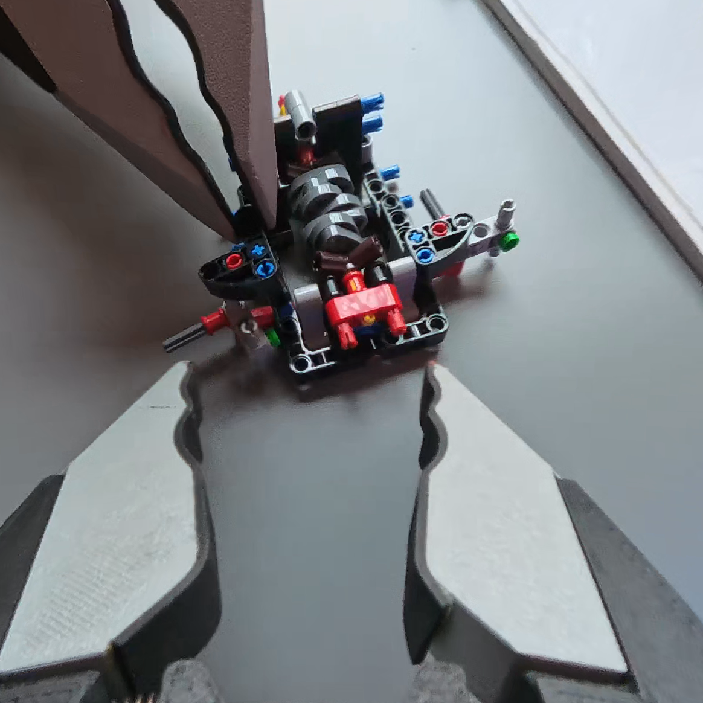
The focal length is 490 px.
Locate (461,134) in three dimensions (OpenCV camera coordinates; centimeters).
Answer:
(4.4, -8.7, 22.2)

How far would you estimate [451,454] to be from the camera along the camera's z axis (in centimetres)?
9.7

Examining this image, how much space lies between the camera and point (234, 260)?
15.4cm

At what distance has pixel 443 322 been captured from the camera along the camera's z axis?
171 mm

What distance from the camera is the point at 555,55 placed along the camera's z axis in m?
0.234

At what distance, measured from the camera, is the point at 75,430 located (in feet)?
0.536

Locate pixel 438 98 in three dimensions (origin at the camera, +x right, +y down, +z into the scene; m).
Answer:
(0.035, -0.107, 0.231)

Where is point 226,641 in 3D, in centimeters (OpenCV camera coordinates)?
(-3.8, 8.8, 13.4)

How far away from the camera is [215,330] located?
0.549 feet

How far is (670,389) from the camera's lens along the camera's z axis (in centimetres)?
17.1

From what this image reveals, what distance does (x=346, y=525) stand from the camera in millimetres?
150

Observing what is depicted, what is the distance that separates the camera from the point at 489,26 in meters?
0.250

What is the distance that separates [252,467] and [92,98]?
0.382ft
